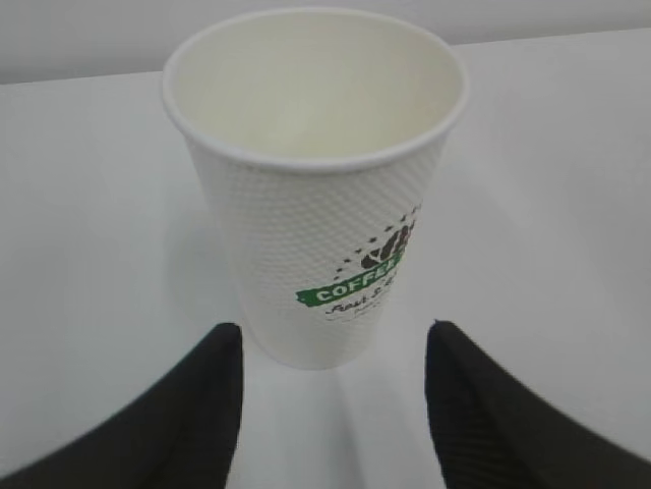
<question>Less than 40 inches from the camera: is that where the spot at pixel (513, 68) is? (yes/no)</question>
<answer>yes</answer>
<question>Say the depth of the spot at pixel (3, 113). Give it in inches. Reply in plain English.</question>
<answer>Along the camera's viewing axis, the spot at pixel (3, 113) is 13.1 inches out.</answer>
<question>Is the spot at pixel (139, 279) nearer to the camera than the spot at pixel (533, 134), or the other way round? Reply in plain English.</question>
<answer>Between the spot at pixel (533, 134) and the spot at pixel (139, 279), the one more in the foreground is the spot at pixel (139, 279).</answer>
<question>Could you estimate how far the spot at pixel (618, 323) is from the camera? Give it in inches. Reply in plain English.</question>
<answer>The spot at pixel (618, 323) is at a depth of 9.0 inches.</answer>
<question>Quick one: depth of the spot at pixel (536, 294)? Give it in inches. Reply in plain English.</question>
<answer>The camera sees the spot at pixel (536, 294) at a depth of 9.4 inches.</answer>
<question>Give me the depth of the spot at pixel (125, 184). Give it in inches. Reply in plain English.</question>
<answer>Measured from the camera, the spot at pixel (125, 184) is 11.3 inches away.</answer>
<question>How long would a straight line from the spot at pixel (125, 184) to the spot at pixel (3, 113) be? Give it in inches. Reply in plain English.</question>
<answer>The Euclidean distance from the spot at pixel (125, 184) to the spot at pixel (3, 113) measures 4.7 inches.</answer>
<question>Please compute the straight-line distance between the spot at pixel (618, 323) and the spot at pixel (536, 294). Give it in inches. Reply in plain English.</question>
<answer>The distance of the spot at pixel (618, 323) from the spot at pixel (536, 294) is about 1.4 inches.</answer>
